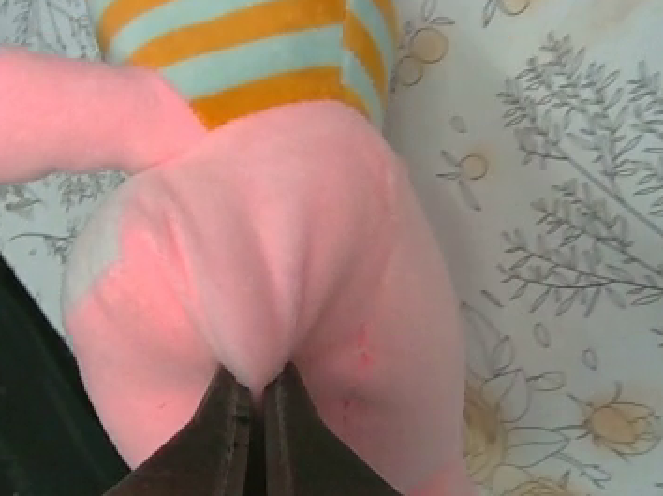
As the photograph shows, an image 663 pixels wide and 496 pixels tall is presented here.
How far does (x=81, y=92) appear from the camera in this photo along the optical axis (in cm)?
15.5

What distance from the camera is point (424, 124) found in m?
0.249

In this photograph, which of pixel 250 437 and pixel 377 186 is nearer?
pixel 250 437

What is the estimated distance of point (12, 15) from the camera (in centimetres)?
33.3

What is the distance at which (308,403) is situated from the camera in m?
0.116

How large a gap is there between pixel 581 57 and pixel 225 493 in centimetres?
19.0

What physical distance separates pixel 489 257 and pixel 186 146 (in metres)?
0.120

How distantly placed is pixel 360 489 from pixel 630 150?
172 millimetres

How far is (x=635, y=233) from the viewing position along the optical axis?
8.73 inches

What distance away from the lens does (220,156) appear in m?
0.145

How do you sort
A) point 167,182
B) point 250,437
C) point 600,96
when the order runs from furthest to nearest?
point 600,96, point 167,182, point 250,437

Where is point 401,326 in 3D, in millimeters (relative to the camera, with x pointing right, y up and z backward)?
(14, -16, -148)

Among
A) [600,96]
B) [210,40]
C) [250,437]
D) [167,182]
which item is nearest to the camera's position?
[250,437]

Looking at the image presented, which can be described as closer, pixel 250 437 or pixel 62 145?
pixel 250 437

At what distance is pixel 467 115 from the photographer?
0.243 meters

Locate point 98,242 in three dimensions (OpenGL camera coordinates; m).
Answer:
(-0.043, 0.001, -0.133)

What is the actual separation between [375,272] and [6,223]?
0.252 meters

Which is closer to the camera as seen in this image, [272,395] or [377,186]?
[272,395]

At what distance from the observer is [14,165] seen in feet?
0.518

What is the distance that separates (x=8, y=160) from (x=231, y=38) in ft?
0.182

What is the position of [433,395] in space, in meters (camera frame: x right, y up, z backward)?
(0.021, -0.030, -0.151)

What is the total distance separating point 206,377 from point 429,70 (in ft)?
0.501

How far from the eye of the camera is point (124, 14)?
16.9cm
